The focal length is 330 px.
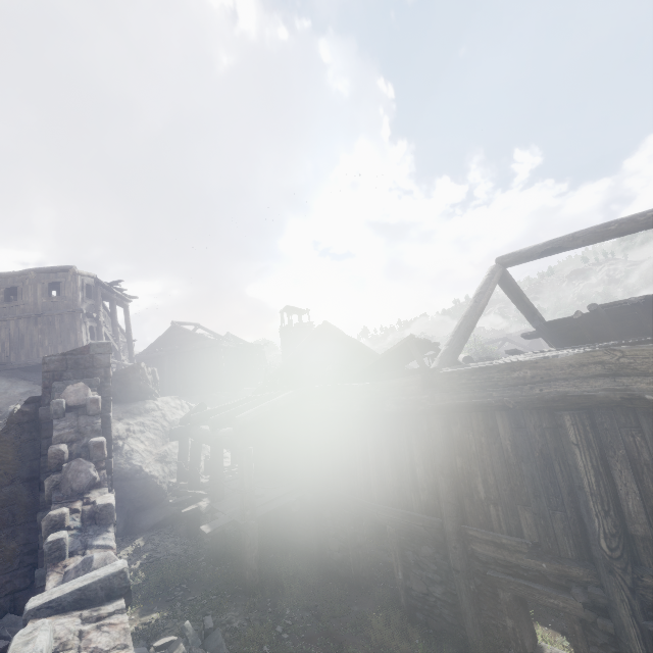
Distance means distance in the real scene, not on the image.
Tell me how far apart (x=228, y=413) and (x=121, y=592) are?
7.73m

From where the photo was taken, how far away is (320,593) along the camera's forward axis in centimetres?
782

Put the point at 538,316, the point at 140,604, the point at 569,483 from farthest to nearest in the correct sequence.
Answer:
the point at 538,316 > the point at 140,604 > the point at 569,483

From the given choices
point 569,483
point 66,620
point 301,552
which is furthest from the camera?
point 301,552

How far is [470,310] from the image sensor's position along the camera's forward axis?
8.72 meters

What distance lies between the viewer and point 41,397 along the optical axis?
7496mm

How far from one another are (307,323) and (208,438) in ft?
98.9

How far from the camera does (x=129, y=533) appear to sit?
12625 millimetres

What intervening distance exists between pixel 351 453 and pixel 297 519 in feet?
12.7

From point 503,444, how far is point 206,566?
9.28 metres

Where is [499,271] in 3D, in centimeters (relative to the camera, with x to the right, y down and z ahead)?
(533, -168, 1005)

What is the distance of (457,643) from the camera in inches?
242

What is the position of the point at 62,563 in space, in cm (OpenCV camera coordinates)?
(-332, 298, 411)

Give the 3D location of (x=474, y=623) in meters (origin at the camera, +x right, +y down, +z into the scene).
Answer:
(2.66, 5.33, 5.86)

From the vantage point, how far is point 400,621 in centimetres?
682

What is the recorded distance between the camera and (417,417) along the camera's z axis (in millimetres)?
7164

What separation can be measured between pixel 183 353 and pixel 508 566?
1410 inches

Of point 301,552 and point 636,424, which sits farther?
point 301,552

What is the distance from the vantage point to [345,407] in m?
8.82

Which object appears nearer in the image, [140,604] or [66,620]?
[66,620]

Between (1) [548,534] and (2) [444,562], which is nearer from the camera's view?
(1) [548,534]

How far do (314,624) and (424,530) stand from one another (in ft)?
10.5

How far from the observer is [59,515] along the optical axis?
4582 millimetres
